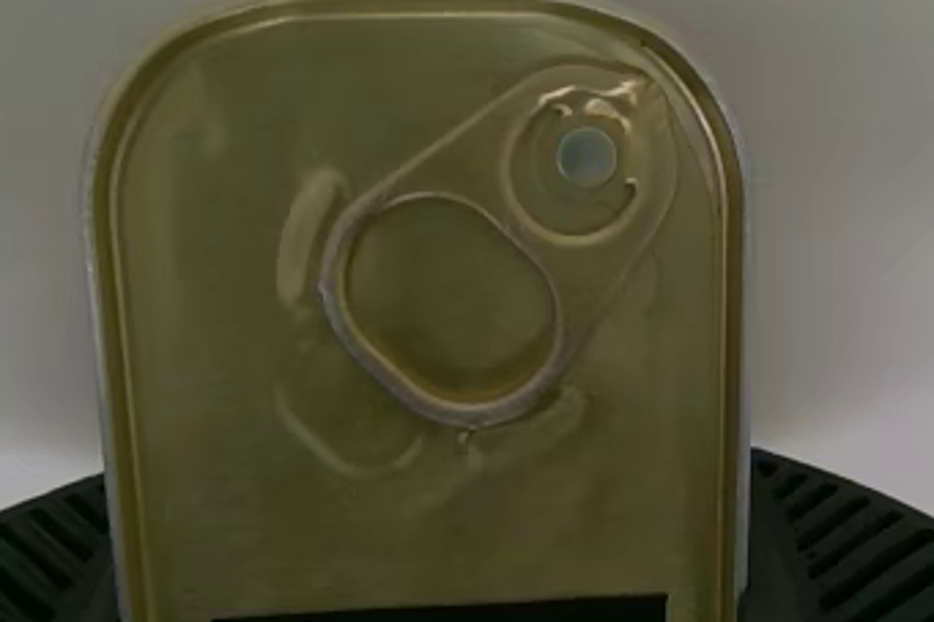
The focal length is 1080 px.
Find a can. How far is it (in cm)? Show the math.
Location: (417, 234)
Edges: (116, 532), (740, 514)
Span in pixels = sqrt((740 - 116)^2 + (532 - 514)^2) = 624 px
Physical span ≈ 5.5 cm
Distance = focal length * physical span / span in pixels = 1080 * 5.5 / 624 = 9.5 cm
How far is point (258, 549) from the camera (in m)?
0.094
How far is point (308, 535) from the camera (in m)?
0.094
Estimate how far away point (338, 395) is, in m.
0.093
